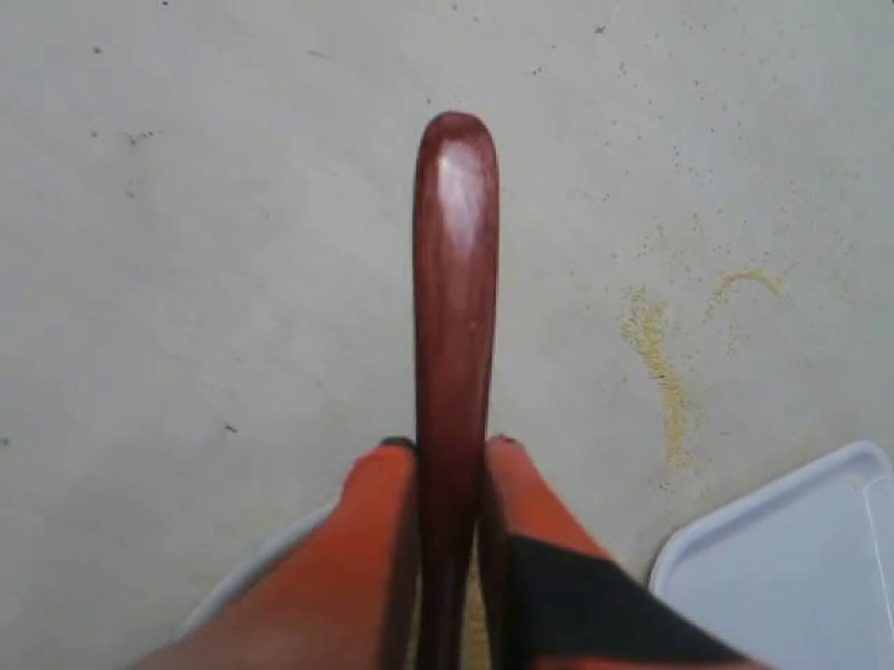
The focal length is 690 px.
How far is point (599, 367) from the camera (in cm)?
27.8
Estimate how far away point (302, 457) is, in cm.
20.6
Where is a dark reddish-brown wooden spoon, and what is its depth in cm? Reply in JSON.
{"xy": [457, 184], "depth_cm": 9.5}
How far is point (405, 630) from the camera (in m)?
0.10
